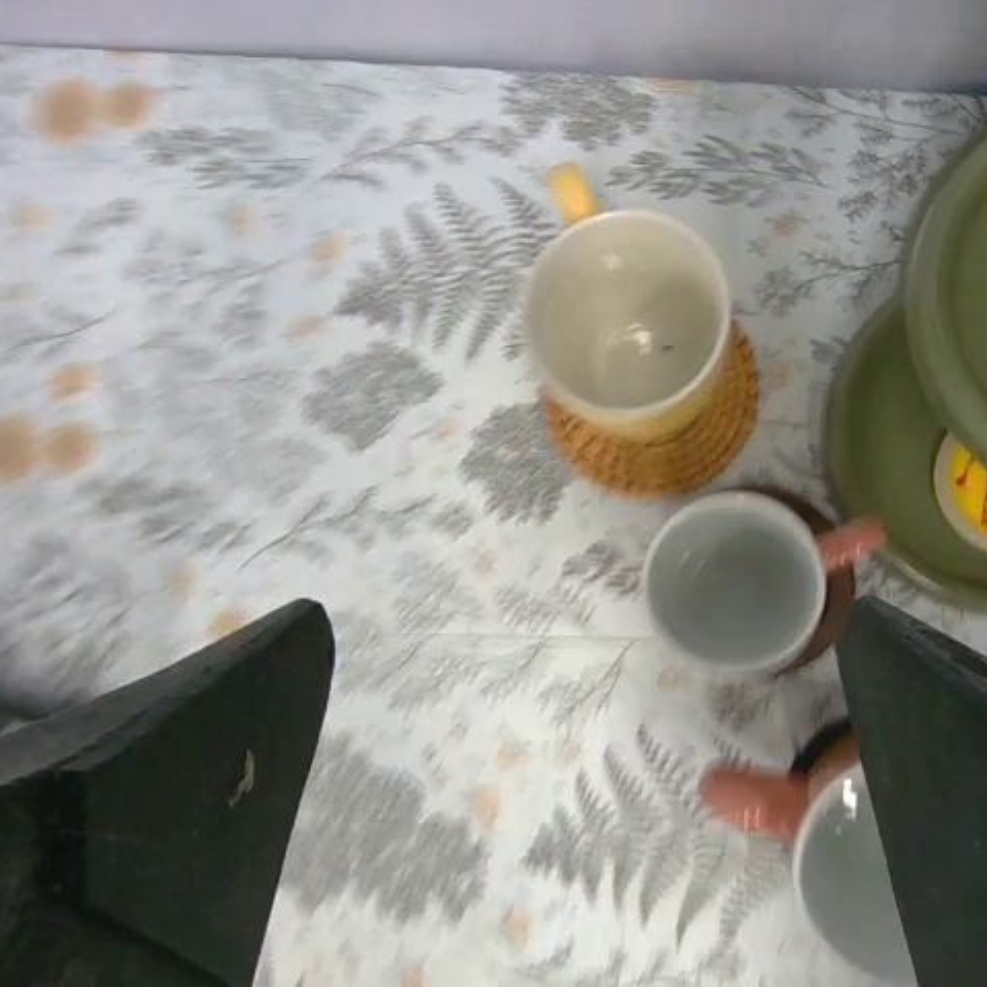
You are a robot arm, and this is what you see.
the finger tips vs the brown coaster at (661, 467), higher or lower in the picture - Lower.
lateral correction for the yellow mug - Right.
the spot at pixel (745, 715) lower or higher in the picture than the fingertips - Lower.
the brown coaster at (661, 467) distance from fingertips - 11.4 inches.
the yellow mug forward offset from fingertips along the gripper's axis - 8.9 inches.
